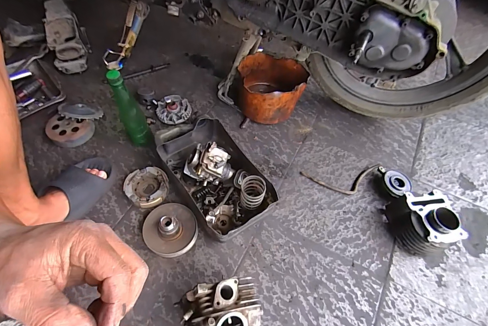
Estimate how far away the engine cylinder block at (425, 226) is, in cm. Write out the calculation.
Edge pixels: (393, 237), (452, 207)
Actual span ≈ 14.9 cm
Apparent span = √((452 - 393)² + (237 - 207)²) = 66 px
Focal length ≈ 250 px
Depth = focal length · actual span / apparent span = 250 · 14.9 / 66 = 56.4 cm
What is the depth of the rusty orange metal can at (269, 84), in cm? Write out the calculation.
Edge pixels: (269, 54), (269, 124)
Actual span ≈ 20.6 cm
Apparent span = 124 - 54 = 70 px
Depth = focal length · actual span / apparent span = 250 · 20.6 / 70 = 73.6 cm
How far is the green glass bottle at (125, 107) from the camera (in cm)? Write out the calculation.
Edge pixels: (108, 70), (146, 144)
Actual span ≈ 20.3 cm
Apparent span = √((146 - 108)² + (144 - 70)²) = 83 px
Depth = focal length · actual span / apparent span = 250 · 20.3 / 83 = 61.1 cm
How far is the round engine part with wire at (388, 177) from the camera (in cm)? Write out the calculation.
Edge pixels: (301, 175), (411, 182)
Actual span ≈ 28.6 cm
Apparent span = √((411 - 301)² + (182 - 175)²) = 110 px
Depth = focal length · actual span / apparent span = 250 · 28.6 / 110 = 65.0 cm
